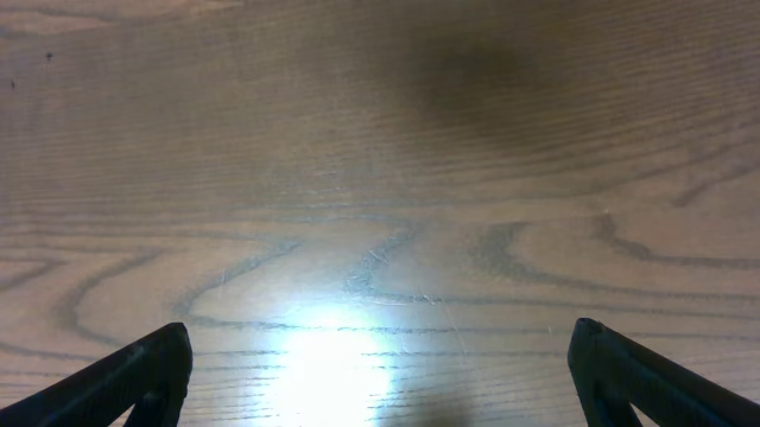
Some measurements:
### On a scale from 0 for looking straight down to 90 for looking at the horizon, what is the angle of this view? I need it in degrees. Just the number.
5

